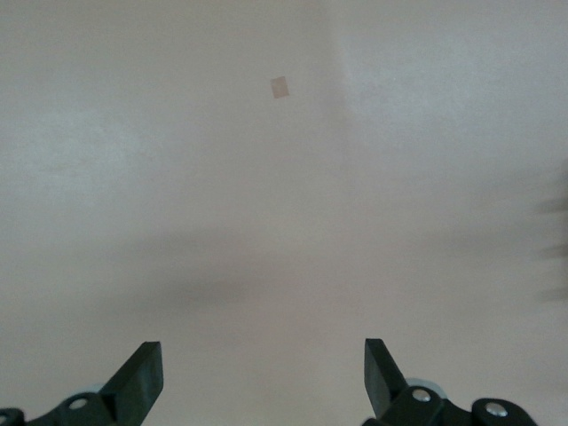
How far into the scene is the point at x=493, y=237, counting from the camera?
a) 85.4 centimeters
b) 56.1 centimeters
b) 56.1 centimeters
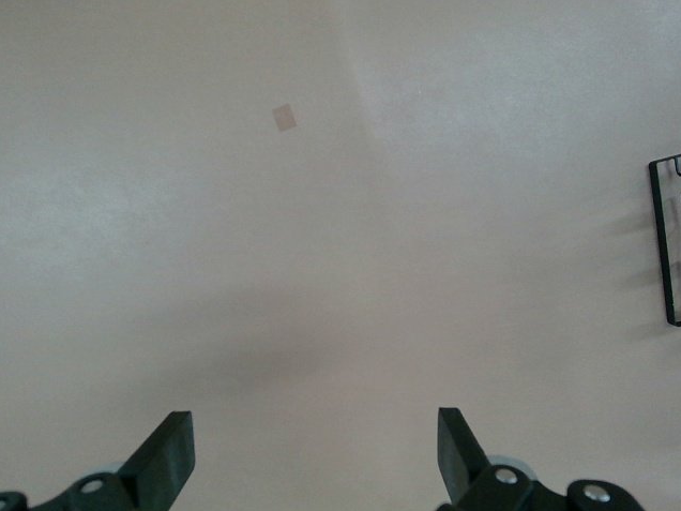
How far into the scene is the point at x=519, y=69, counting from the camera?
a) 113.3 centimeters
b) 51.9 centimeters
b) 51.9 centimeters
